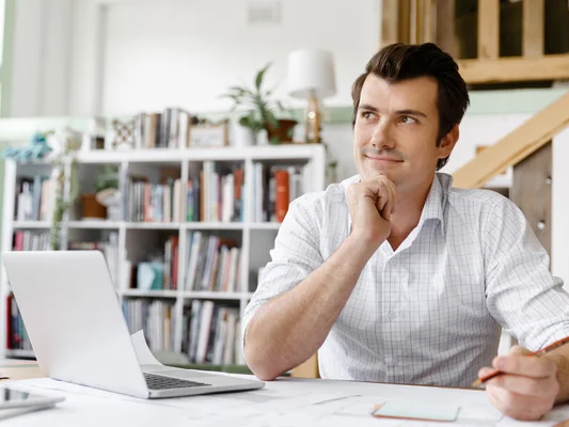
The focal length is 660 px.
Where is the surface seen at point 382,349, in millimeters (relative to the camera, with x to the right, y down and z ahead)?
(211, 293, 1432)

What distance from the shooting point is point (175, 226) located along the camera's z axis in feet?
12.8

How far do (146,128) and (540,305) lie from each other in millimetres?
3154

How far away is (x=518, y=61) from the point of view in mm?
2921

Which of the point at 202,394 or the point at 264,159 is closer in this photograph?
the point at 202,394

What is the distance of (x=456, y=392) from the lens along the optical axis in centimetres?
105

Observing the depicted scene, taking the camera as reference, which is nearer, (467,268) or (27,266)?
(27,266)

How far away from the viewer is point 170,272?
3921 millimetres

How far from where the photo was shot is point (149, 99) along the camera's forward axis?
17.4 feet

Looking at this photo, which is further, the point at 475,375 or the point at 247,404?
the point at 475,375

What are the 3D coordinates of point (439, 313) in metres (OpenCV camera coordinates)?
(0.33, 0.21, 1.40)

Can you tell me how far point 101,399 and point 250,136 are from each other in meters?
3.02

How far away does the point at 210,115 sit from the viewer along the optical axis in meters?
4.67

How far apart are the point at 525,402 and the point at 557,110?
1.55 meters

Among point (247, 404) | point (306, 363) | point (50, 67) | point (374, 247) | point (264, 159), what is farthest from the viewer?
point (50, 67)

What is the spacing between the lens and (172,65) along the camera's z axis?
532 centimetres

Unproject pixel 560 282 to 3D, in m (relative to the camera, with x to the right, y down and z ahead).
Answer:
(0.55, 0.14, 1.32)

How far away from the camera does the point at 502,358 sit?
870 mm

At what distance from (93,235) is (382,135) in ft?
10.7

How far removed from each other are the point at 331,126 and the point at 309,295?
10.4 ft

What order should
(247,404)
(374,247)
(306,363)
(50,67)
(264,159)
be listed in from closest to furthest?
(247,404) → (374,247) → (306,363) → (264,159) → (50,67)

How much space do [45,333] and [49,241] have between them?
3200 millimetres

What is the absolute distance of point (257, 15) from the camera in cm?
518
